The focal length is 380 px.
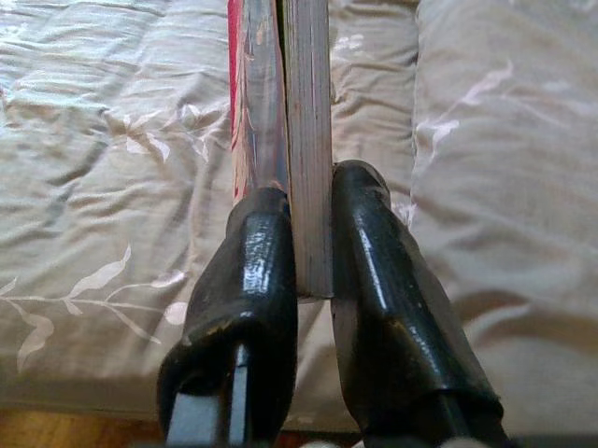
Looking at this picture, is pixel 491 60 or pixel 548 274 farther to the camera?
pixel 491 60

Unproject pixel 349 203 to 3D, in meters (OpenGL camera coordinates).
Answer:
(0.011, 0.004, -0.075)

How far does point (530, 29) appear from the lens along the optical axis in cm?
42.7

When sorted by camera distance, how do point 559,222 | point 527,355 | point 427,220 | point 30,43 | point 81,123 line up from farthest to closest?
point 30,43 → point 81,123 → point 427,220 → point 559,222 → point 527,355

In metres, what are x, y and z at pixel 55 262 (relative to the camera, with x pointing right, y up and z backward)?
(-0.244, -0.042, -0.379)

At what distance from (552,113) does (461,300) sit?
8.59 inches

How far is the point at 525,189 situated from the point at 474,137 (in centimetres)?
7.5

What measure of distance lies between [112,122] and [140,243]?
0.19 m

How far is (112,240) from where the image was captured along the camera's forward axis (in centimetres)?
39.3

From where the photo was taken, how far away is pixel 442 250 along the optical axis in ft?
1.01

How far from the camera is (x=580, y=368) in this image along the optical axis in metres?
0.24

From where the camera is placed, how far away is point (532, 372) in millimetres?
241

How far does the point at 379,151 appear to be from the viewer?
18.45 inches

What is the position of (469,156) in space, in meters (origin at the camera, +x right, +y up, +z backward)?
(0.161, 0.060, -0.347)

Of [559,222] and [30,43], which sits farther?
[30,43]

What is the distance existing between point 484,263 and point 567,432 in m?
0.11

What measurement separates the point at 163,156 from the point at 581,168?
0.43 metres

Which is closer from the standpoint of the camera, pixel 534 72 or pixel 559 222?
pixel 559 222

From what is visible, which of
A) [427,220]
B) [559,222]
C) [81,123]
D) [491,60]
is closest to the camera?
[559,222]

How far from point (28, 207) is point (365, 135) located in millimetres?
402

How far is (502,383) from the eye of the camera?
0.798 feet

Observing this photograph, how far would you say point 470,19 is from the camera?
459mm

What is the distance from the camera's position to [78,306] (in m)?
0.36
